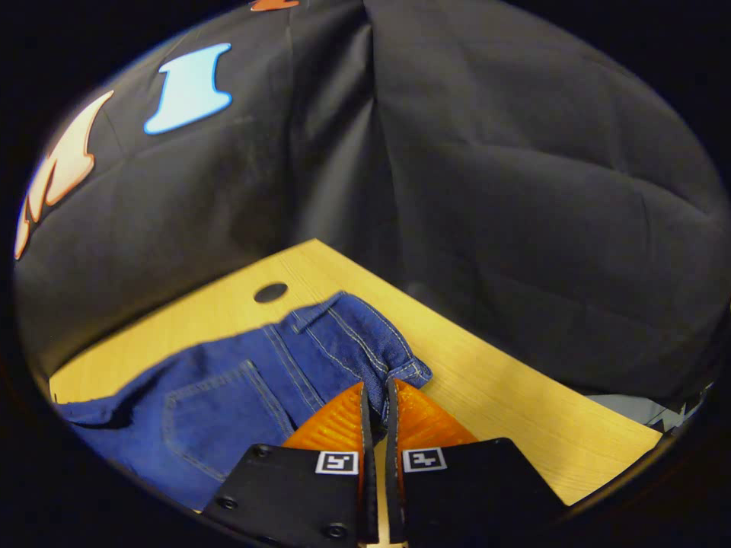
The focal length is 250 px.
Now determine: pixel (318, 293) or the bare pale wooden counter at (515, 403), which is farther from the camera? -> pixel (318, 293)
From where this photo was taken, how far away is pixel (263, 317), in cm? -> 30.1 cm
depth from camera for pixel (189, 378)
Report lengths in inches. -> 6.4 in
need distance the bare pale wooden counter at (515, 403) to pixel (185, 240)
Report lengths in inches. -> 19.6 in
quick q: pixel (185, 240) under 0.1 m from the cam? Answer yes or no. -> no
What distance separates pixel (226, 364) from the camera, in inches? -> 7.3 in
